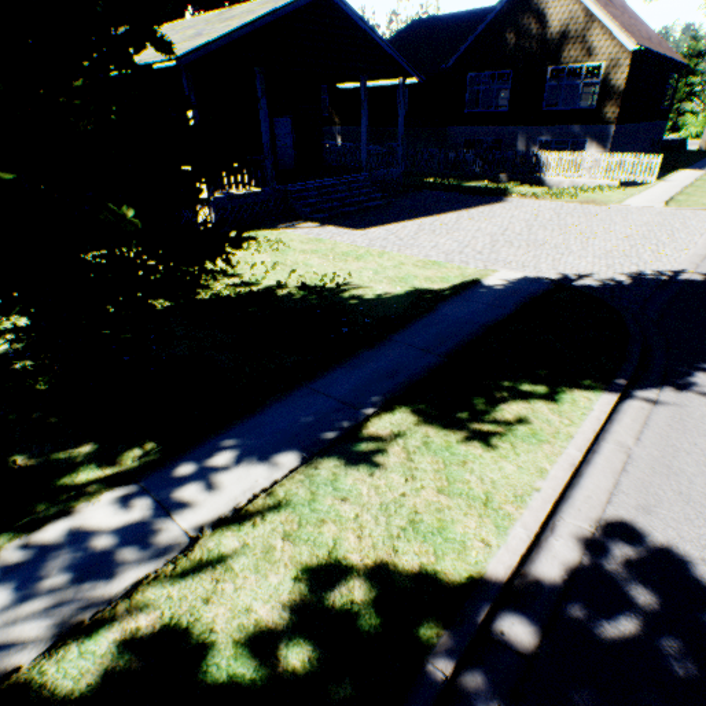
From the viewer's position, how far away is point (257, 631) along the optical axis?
2.92m

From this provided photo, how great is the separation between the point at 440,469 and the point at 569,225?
12499 millimetres

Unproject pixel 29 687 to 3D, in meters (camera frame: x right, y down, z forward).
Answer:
(-1.98, 2.05, 2.67)

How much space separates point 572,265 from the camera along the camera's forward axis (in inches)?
394

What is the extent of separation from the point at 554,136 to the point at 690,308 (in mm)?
22265

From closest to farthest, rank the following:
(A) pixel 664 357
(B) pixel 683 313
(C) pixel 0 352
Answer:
(A) pixel 664 357, (C) pixel 0 352, (B) pixel 683 313

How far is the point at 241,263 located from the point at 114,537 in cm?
848

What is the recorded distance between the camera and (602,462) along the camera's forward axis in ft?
14.5

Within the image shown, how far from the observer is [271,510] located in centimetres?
385

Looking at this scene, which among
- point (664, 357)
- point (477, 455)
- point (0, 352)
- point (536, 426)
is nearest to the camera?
point (477, 455)

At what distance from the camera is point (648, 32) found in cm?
2961

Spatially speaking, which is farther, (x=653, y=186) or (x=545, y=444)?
(x=653, y=186)

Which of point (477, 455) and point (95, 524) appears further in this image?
point (477, 455)

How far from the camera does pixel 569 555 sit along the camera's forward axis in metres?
3.46

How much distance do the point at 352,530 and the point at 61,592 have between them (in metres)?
2.20

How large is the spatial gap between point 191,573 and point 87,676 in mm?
818

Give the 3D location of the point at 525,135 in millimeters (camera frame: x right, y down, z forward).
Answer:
(10430, -13126, 26788)

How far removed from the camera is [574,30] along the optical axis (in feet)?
76.9

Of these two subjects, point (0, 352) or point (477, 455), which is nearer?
point (477, 455)

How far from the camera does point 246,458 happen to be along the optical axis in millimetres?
4490

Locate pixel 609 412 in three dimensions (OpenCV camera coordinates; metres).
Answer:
(2.97, 0.70, 5.01)

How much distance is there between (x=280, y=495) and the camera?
13.2ft

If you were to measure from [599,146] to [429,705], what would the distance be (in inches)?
1141
